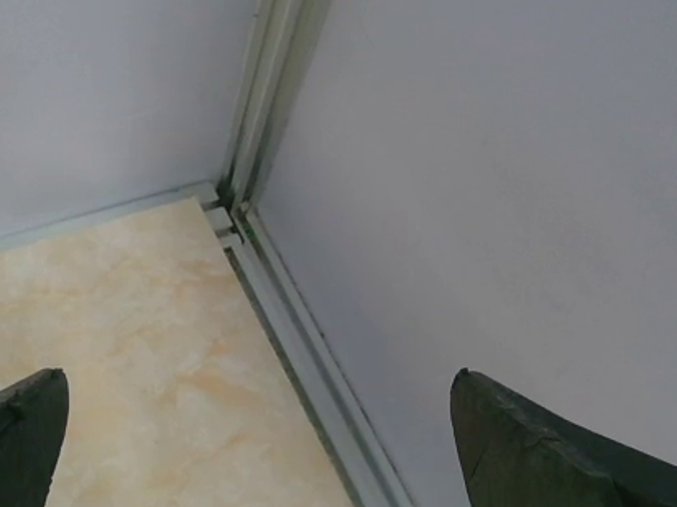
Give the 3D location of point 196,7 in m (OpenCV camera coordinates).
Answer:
(-0.092, -0.159, 0.419)

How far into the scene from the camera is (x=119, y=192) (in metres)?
0.533

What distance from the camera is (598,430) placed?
340 mm

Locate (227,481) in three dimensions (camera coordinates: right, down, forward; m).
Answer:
(-0.078, 0.162, 0.442)

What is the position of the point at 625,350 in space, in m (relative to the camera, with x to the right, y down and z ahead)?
(0.135, 0.046, 0.314)

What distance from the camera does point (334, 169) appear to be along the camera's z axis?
48.5cm

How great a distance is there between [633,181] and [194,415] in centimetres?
32.2

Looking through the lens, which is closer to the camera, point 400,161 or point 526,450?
point 526,450

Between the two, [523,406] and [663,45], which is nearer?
[523,406]

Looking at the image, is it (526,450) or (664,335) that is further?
(664,335)

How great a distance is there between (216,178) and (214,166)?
0.053ft

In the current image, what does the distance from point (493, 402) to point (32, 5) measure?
349 mm

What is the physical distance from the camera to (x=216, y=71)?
47.7cm

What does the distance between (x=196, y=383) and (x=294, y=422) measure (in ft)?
0.263

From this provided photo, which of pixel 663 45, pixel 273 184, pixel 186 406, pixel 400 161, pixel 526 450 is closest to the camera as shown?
pixel 526 450

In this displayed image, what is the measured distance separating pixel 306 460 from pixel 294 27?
1.006ft

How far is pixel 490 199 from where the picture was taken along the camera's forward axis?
0.361 m

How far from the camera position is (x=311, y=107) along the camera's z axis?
0.488 m

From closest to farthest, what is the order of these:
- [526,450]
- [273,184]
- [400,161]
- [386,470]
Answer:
1. [526,450]
2. [400,161]
3. [386,470]
4. [273,184]

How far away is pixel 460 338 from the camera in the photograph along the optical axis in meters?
0.415

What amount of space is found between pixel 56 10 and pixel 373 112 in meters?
0.201

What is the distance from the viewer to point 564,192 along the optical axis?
1.051 ft

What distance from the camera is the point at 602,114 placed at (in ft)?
0.958
